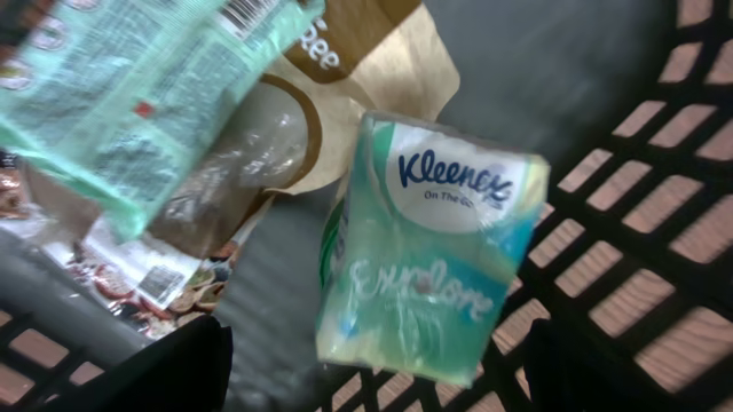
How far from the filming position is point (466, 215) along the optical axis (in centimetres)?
9.2

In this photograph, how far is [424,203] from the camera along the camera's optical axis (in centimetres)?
9.3

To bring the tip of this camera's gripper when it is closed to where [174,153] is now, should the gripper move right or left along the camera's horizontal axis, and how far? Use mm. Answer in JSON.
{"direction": "left", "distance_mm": 74}

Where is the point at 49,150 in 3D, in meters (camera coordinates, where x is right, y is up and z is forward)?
(-0.116, 0.021, 0.134)

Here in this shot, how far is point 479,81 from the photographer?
189 millimetres

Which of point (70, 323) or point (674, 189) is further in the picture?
point (70, 323)

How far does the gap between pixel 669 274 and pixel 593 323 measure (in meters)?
0.028

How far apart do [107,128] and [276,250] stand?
0.355ft

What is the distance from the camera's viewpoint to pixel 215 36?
0.141m

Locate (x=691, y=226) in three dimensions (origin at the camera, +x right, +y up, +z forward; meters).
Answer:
(0.106, -0.006, 0.121)

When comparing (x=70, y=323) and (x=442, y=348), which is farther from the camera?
(x=70, y=323)

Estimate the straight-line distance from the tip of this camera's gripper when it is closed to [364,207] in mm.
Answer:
34

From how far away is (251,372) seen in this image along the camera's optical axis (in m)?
0.247

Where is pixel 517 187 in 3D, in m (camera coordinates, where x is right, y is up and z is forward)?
(0.036, 0.005, 0.090)

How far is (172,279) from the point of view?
178mm

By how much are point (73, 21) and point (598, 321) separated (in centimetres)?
21.5

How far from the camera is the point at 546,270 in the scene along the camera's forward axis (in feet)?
0.519

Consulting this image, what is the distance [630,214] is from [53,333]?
304 mm

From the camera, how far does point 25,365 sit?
7.81 inches

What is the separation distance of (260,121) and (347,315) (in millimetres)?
97

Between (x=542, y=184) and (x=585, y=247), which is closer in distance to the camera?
(x=542, y=184)

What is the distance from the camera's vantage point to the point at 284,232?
0.709 feet

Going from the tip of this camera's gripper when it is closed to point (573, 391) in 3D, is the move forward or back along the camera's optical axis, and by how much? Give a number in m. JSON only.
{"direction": "back", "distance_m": 0.026}

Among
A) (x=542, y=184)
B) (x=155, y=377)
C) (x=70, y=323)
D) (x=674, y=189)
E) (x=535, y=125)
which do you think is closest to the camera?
(x=155, y=377)

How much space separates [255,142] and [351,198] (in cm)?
8.2

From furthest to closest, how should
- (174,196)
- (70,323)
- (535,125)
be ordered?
1. (70,323)
2. (535,125)
3. (174,196)

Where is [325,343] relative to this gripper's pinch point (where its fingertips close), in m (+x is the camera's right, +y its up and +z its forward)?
(-0.011, -0.006, 0.011)
